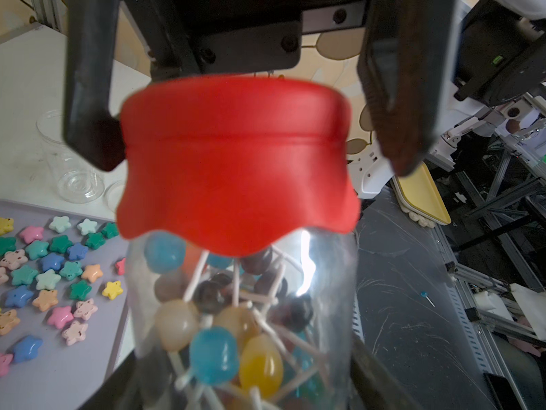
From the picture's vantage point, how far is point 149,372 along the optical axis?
6.0 centimetres

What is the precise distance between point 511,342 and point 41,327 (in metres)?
1.04

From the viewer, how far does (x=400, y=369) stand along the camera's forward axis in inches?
17.88

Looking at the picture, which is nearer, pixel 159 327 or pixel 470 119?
pixel 159 327

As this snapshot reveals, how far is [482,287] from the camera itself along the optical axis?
76.1 centimetres

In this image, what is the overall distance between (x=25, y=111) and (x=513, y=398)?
1.12 metres

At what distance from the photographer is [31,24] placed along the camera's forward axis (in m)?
0.48

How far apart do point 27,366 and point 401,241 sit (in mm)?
782

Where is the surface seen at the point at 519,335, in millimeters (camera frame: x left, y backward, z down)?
(-672, -694, 335)

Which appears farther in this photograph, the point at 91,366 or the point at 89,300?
the point at 89,300

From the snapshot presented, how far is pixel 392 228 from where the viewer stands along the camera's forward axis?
707 millimetres

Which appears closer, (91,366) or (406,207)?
(91,366)

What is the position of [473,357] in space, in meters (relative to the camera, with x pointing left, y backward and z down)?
(-0.459, -0.574, 0.330)

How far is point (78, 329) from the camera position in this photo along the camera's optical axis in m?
0.25

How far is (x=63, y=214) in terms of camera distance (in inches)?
12.01

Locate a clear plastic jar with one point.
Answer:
[245, 319]

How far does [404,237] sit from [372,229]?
12.7 cm

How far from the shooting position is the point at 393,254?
64.3 cm
